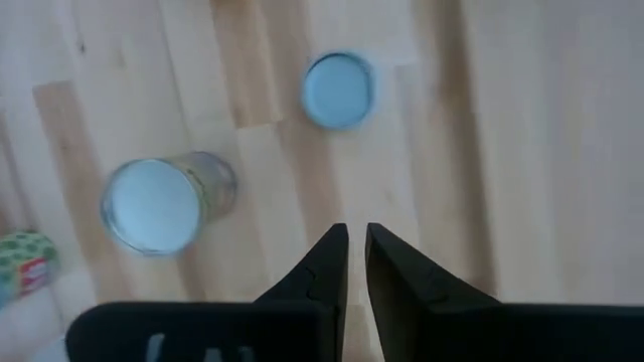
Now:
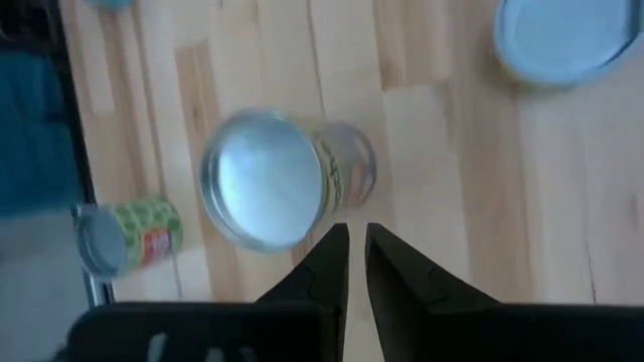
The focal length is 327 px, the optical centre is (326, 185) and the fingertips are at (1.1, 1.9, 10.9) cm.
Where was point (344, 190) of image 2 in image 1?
[213, 205]
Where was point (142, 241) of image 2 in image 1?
[19, 273]
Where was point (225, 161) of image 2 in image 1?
[118, 198]
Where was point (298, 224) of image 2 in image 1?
[182, 234]
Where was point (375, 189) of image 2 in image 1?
[237, 200]
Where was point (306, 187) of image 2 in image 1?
[186, 207]
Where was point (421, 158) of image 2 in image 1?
[268, 175]
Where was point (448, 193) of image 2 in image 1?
[289, 198]
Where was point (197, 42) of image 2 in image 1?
[59, 82]
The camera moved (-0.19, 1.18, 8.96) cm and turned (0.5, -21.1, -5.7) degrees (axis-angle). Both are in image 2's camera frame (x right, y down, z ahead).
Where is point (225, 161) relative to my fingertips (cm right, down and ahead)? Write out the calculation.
Match in image 1: (118, 198)
Lens distortion: small
Corrected for the turn = (118, 198) rotated by (-0.5, 21.1, 5.7) degrees = (260, 187)
Shift in x = 260 - 225 = 35 px
Pixels from centre = 260 - 326 = -66 px
Depth = (focal length * move right - pixels from centre * move ahead) / shift = (327 * (-0.19) - (-66) * 8.96) / 35 = (-62.13 - (-591.36)) / 35 = 529.23 / 35 = 15.1 cm
Right of the camera = (x - centre x) * depth / focal length = (225 - 326) * 15.1 / 327 = -4.7 cm
Down from the camera = (y - centre y) * depth / focal length = (161 - 185) * 15.1 / 327 = -1.1 cm
Offset = (right, down, depth) - fingertips = (-4.7, -1.1, 15.1) - (1.1, 1.9, 10.9) = (-5.8, -3.0, 4.2) cm
Between the fingers? no
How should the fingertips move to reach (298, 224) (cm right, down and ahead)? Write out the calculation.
Match in image 1: (182, 234)
Lens distortion: small
Corrected for the turn = (182, 234) rotated by (-0.5, 21.1, 5.7) degrees = (307, 225)
Shift in x = 307 - 298 = 9 px, too small to triangulate
Estimated depth ~ 14.6 cm
Right of the camera = (x - centre x) * depth / focal length = (298 - 326) * 14.6 / 327 = -1.3 cm
Down from the camera = (y - centre y) * depth / focal length = (224 - 185) * 14.6 / 327 = 1.7 cm
Offset = (right, down, depth) - fingertips = (-1.3, 1.7, 14.6) - (1.1, 1.9, 10.9) = (-2.4, -0.2, 3.7) cm
Between the fingers? no
